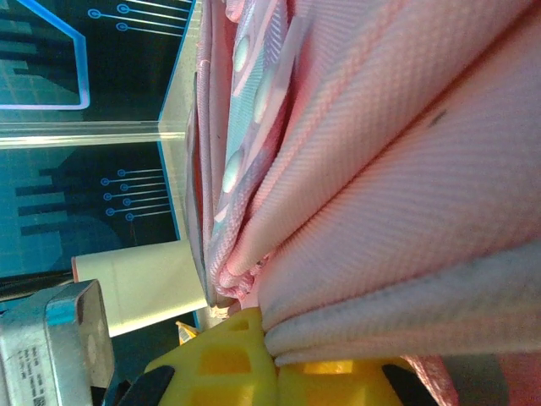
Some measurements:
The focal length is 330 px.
> From the camera's point of view, how much farther is pixel (41, 233) than pixel (365, 348)? A rough figure will do. Tell me briefly.
That's about 25 inches.
> From the camera's point of view, how much farther is pixel (128, 373) than pixel (345, 188)? A rough figure will do. Tell me briefly.
That's about 25 inches.
> Depth of pixel (325, 128) from the viewer? A rough figure will do. Tell me briefly.
2 inches from the camera.
> Give me the depth of pixel (278, 315). A rough figure will do. Tell me briefly.
That's 3 inches.
